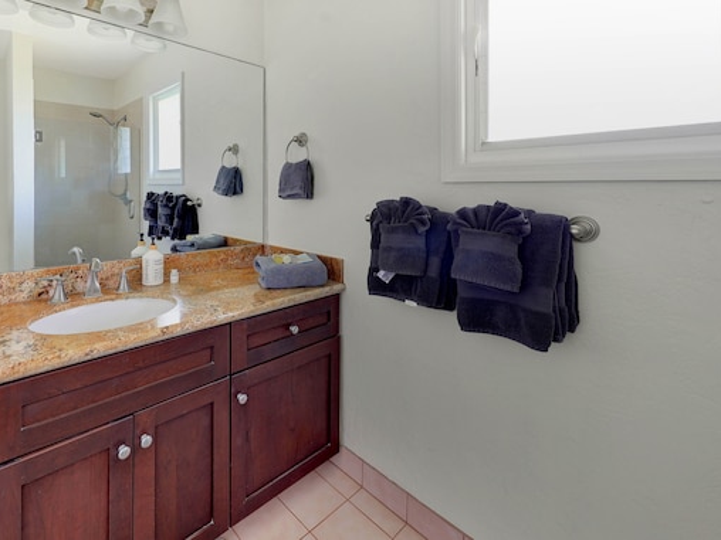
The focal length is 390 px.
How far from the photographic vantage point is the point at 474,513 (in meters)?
1.36

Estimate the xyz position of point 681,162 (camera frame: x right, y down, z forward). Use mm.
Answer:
(705, -239, 930)

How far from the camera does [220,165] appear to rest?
6.38 ft

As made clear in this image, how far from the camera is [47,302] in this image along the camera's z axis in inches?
50.9

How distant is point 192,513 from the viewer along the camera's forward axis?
122 cm

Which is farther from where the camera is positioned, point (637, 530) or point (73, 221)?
point (73, 221)

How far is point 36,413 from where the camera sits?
2.82 feet

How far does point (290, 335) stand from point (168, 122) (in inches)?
44.9

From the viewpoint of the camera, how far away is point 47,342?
3.09ft

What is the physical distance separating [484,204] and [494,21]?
58 centimetres

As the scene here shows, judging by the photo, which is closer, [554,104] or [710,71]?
[710,71]

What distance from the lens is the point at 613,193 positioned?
103 cm

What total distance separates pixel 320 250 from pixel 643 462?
129 centimetres

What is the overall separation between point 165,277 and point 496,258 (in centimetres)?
138

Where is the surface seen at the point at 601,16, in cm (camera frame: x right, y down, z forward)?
(62, -66, 108)

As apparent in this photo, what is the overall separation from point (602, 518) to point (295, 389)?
3.36 ft

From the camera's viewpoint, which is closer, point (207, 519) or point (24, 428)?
point (24, 428)

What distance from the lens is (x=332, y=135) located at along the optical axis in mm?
1663

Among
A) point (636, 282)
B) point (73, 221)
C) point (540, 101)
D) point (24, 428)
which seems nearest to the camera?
point (24, 428)

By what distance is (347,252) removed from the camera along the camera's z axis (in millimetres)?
1669

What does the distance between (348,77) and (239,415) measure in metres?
1.36

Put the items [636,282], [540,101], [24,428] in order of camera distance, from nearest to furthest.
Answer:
1. [24,428]
2. [636,282]
3. [540,101]

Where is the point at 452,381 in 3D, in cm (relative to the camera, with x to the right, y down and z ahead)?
(31, 39, 139)
